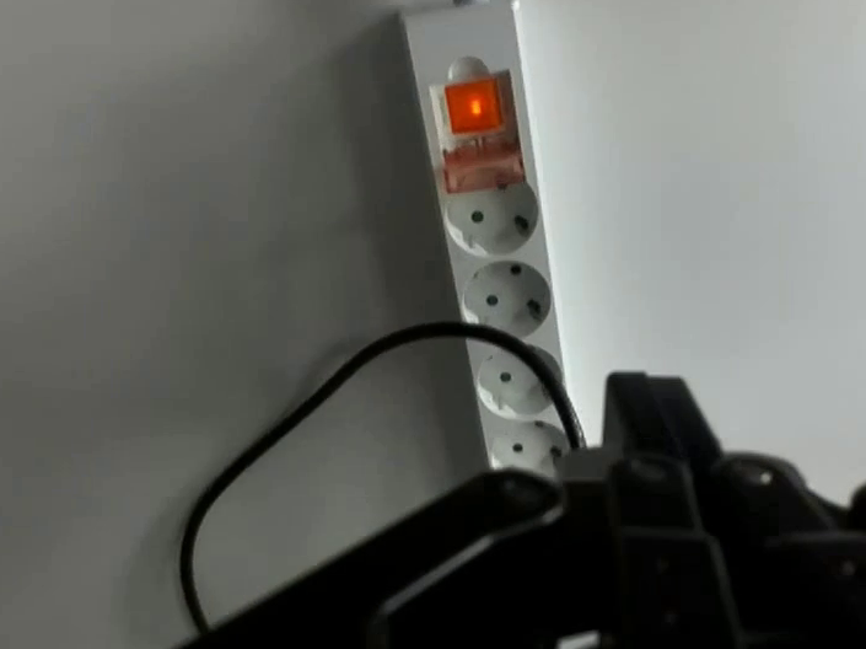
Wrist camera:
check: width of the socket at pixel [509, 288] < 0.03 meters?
No.
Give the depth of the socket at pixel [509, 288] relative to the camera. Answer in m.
Approx. 0.411 meters.
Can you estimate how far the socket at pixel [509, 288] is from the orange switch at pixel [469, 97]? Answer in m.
Approx. 0.087 meters.
